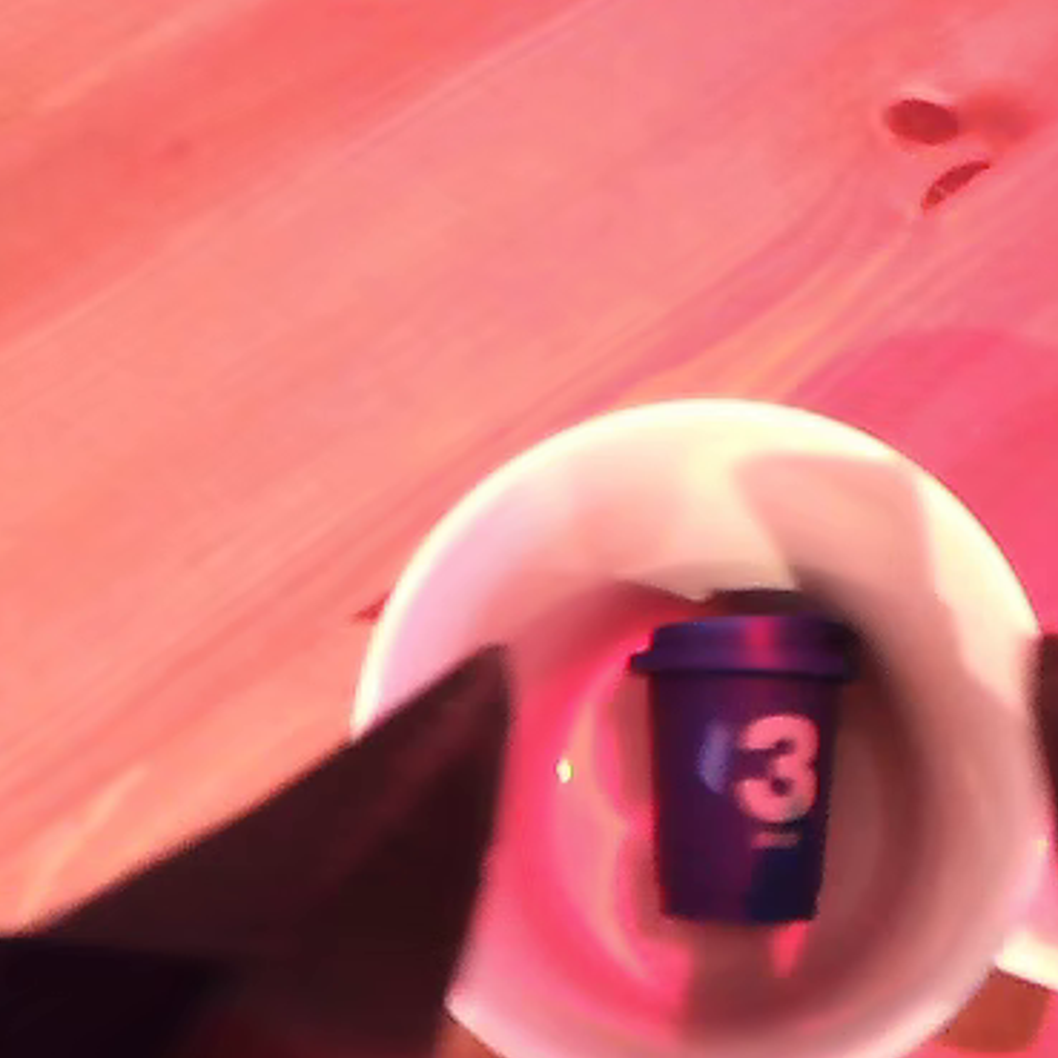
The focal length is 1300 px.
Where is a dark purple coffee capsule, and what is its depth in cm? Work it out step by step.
Position in the image: (752, 764)
Edge pixels: (742, 617), (742, 924)
Apparent size = 924 - 617 = 307 px
Real size ≈ 4.3 cm
Depth = focal length · real size / apparent size = 1300 · 4.3 / 307 = 18.2 cm
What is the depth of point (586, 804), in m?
0.212
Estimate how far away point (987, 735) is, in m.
0.157
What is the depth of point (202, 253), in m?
0.268
